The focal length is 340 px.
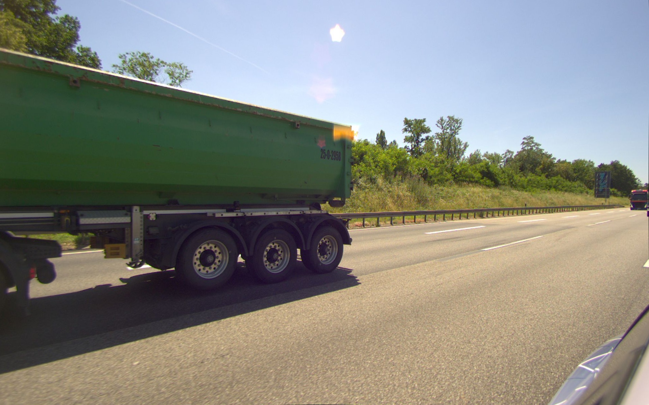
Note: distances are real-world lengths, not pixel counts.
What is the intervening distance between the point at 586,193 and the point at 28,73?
96.4 meters

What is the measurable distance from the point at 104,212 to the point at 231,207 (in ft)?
6.57

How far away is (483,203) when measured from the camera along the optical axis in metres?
34.0

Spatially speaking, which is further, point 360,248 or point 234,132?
point 360,248

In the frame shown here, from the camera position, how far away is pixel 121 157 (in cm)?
460

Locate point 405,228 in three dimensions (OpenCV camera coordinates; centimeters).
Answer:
(433, 146, 1706)

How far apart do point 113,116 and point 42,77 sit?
31.9 inches

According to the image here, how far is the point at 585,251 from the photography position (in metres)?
9.50

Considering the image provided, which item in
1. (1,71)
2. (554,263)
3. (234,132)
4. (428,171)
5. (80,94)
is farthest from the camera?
(428,171)

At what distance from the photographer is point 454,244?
37.0 ft

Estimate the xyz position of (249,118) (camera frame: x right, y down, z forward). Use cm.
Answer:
(-124, -136, 590)

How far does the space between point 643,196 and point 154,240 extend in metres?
83.4

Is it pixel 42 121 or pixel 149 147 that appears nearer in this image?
pixel 42 121

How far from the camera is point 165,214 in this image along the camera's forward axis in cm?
538

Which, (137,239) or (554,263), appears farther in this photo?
(554,263)

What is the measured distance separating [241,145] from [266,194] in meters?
1.39

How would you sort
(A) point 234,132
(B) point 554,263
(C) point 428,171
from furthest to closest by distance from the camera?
(C) point 428,171 > (B) point 554,263 > (A) point 234,132

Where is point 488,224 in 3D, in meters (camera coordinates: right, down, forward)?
(9.53, 1.44, 18.96)

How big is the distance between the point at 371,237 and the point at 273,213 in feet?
24.6

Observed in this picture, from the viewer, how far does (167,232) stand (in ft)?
17.6

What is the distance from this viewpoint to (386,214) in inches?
808

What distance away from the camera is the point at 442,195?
106 feet

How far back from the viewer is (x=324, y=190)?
7458mm
